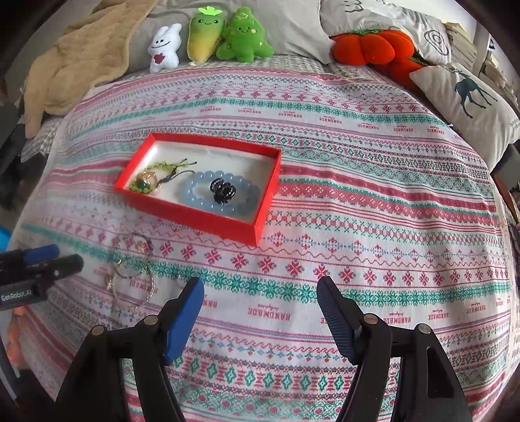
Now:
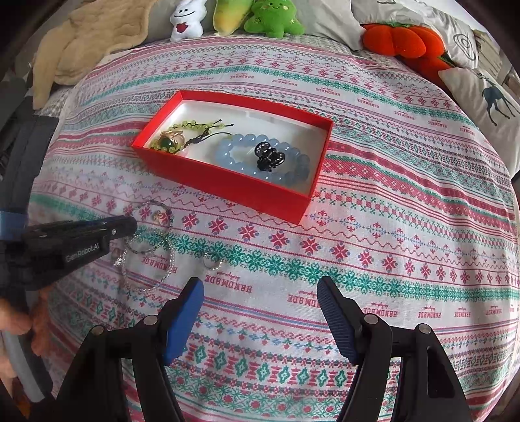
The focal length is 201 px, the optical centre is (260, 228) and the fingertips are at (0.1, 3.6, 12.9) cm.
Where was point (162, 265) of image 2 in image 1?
[146, 287]
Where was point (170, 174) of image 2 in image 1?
[149, 209]
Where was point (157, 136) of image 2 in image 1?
[135, 177]
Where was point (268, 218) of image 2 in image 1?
[230, 243]
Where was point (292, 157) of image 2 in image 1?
[244, 189]
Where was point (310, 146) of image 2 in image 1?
[261, 177]
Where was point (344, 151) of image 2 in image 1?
[300, 174]
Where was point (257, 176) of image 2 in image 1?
[213, 209]
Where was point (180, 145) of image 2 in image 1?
[152, 186]
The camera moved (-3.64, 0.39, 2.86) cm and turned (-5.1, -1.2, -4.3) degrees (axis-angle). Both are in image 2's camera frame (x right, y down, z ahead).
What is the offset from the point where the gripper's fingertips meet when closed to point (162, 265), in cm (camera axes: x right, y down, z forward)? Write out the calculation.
Match in image 1: (146, 287)
Lens distortion: too large to triangulate
Depth ≈ 17.2 cm
Right of the camera ≈ -9.4 cm
Down from the camera ≈ 3.6 cm
Offset = (right, down, depth) − fingertips = (-9.4, 3.6, 17.2) − (0.1, 3.6, 12.9) = (-9.5, 0.0, 4.3) cm
Would closing now pinch that exact spot? no
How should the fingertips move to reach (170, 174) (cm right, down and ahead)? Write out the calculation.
Match in image 1: (149, 209)
Lens distortion: too large to triangulate
Depth ≈ 18.9 cm
Right of the camera ≈ -9.5 cm
Down from the camera ≈ -5.6 cm
Offset = (right, down, depth) − fingertips = (-9.5, -5.6, 18.9) − (0.1, 3.6, 12.9) = (-9.6, -9.2, 6.0) cm
Would closing now pinch that exact spot? no
